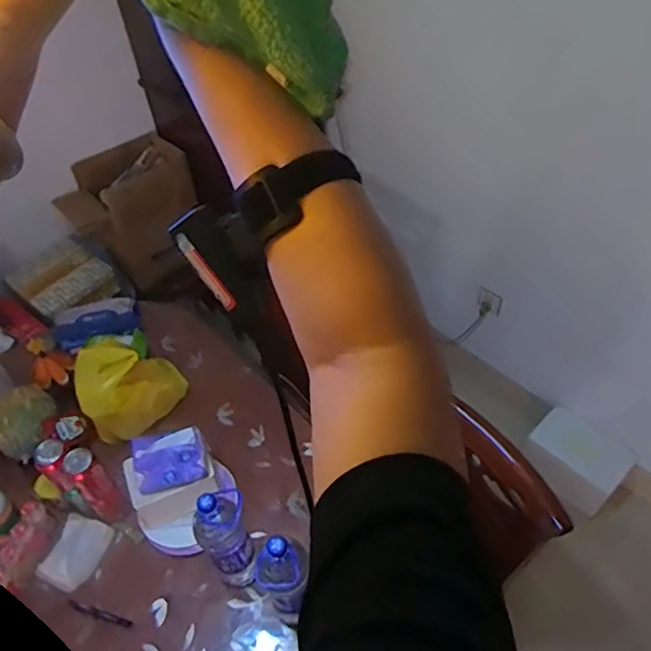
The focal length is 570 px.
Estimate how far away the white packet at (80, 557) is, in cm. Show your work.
Edges: (95, 519), (54, 587)
Real span parallel to the image plane ≈ 16.0 cm
Apparent span = √((95 - 54)² + (587 - 519)²) = 79 px
Distance from the camera = focal length × real span / apparent span = 570 × 16.0 / 79 = 115.4 cm
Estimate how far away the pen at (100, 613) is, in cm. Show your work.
Edges: (68, 602), (132, 626)
Real span parallel to the image plane ≈ 13.2 cm
Apparent span = √((132 - 68)² + (626 - 602)²) = 68 px
Distance from the camera = focal length × real span / apparent span = 570 × 13.2 / 68 = 110.6 cm
